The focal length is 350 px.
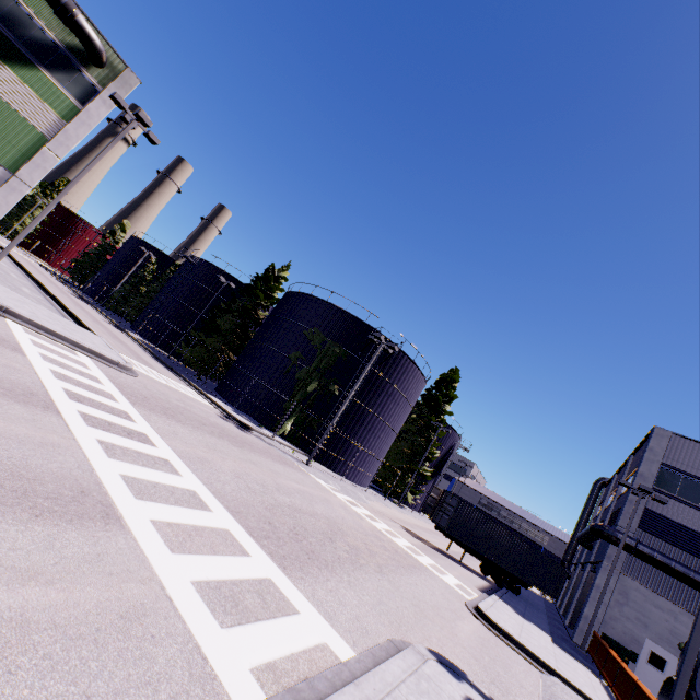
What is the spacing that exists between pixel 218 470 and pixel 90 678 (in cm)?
779

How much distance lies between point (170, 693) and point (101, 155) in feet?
67.2

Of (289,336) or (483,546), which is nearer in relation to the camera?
(483,546)

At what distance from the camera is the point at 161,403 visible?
14422mm

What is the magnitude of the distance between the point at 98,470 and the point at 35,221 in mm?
15314

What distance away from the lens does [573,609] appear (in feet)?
89.8

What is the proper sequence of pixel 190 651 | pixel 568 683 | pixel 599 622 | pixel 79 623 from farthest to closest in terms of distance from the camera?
pixel 599 622 > pixel 568 683 > pixel 190 651 > pixel 79 623

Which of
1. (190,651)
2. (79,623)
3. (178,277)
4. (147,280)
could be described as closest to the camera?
(79,623)

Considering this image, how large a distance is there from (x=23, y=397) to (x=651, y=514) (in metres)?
31.9

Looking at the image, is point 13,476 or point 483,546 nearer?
point 13,476

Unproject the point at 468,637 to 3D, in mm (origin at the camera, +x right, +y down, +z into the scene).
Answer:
(3407, 8242, 10047)

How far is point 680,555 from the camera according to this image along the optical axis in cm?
2127

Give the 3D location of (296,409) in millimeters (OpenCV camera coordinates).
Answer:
(-4336, 4873, 28609)

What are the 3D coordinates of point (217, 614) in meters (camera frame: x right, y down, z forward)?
(-1.71, 3.40, 4.51)

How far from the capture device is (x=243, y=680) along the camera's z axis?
3.78 m

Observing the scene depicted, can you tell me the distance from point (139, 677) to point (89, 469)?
3911 millimetres

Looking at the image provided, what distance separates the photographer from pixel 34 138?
20828 millimetres

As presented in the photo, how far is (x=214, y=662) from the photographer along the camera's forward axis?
3.78 meters

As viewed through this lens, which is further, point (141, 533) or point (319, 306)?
point (319, 306)

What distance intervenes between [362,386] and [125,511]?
83.3 feet

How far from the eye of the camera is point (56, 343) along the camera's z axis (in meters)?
12.9

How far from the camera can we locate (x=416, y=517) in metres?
39.1

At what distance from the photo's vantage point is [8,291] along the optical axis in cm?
1534
